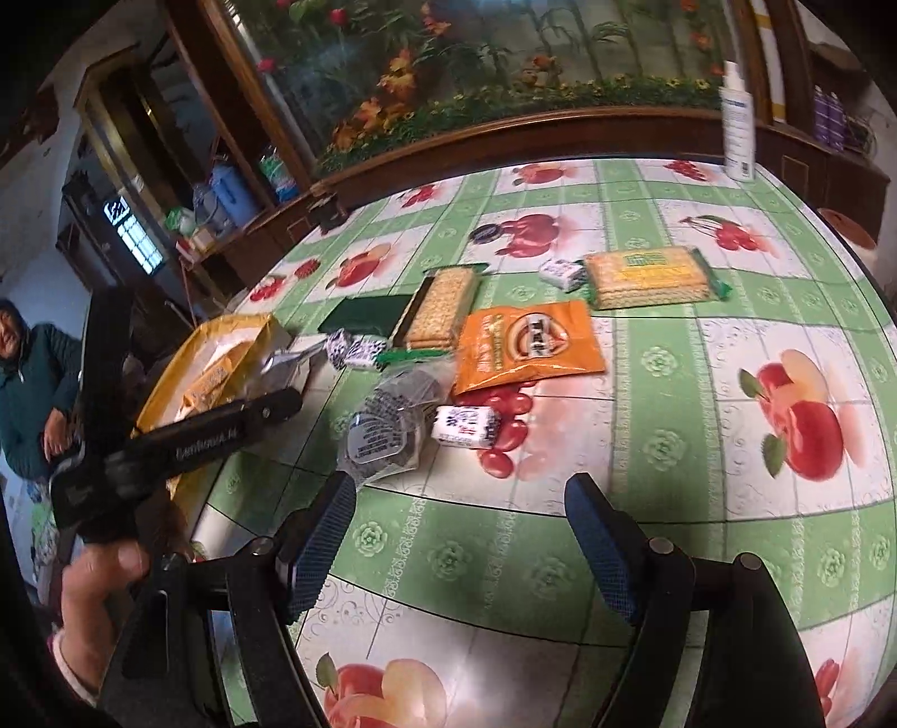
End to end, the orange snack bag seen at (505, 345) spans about 0.086 metres.
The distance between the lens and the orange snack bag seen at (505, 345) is 0.207 metres.
